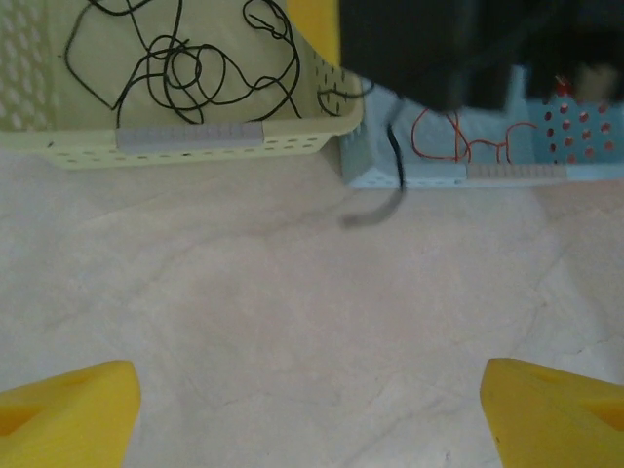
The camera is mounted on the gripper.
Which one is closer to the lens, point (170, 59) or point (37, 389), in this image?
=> point (37, 389)
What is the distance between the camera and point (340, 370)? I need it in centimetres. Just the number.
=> 29.5
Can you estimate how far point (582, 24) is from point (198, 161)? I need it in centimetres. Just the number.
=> 25.2
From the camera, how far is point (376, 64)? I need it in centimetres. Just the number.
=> 10.1
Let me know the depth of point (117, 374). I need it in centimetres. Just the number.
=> 8.4
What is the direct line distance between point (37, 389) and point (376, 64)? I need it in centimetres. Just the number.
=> 10.7
